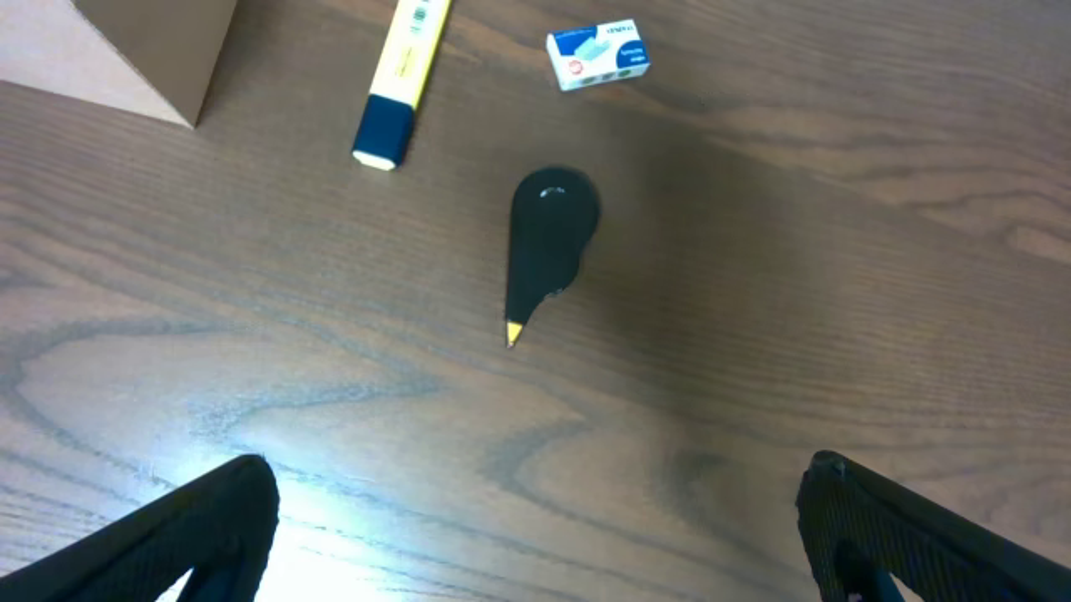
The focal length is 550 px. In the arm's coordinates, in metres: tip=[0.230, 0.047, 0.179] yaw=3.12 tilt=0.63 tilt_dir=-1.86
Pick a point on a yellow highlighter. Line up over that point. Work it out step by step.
Yellow highlighter: at (414, 34)
Where the gripper would land: (462, 430)
Offset right in the image ≈ -0.032 m
Offset up in the image ≈ 0.207 m
Image right, in the arm's axes = (cos(yaw), sin(yaw)) = (cos(3.12), sin(3.12)) = (-1.000, 0.022)
Image up, in the arm's axes = (-sin(yaw), cos(yaw)) = (-0.022, -1.000)
Move = offset right × image right + offset up × image up = -0.032 × (-1.000, 0.022) + 0.207 × (-0.022, -1.000) = (0.027, -0.208) m
Goal = tip + move = (0.230, 0.047) + (0.027, -0.208) = (0.257, -0.161) m
Length of the move = √(0.027² + (-0.208)²) = 0.210 m
Already lined up (within 0.02 m)? 0.210 ≥ 0.02, so no
